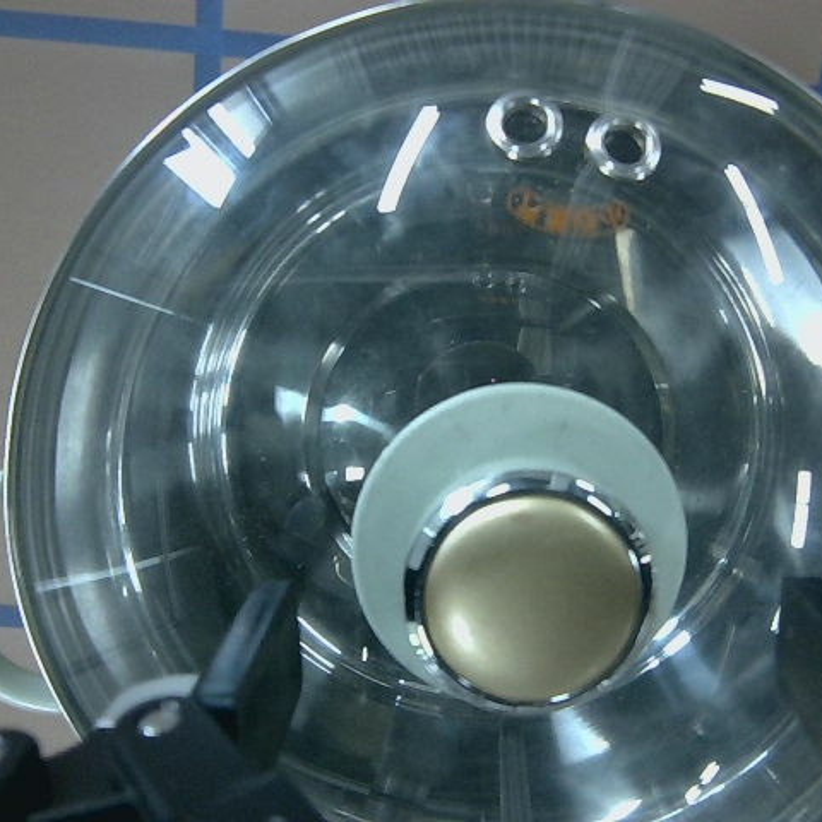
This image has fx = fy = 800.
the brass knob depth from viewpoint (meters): 0.138
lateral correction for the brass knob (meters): left by 0.002
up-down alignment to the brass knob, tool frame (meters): up by 0.010
